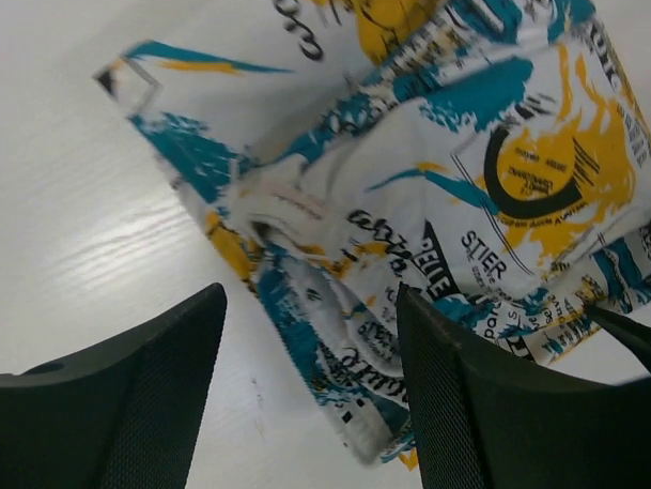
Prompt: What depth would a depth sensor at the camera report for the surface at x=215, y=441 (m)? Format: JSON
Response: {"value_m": 0.267}

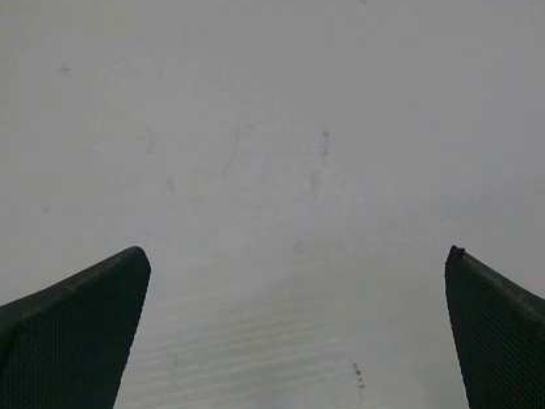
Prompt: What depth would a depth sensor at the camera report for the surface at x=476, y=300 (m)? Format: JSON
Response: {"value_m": 0.116}

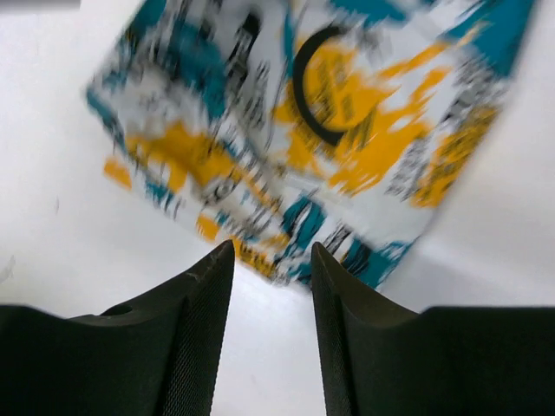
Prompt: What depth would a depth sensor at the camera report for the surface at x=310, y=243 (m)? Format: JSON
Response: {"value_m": 0.231}

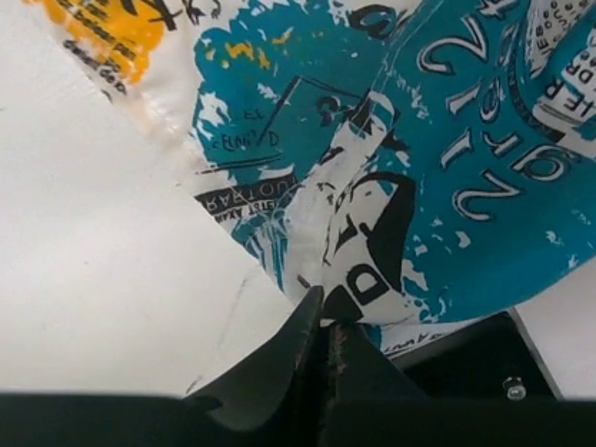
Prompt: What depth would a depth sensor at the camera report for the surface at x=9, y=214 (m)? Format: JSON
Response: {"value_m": 0.271}

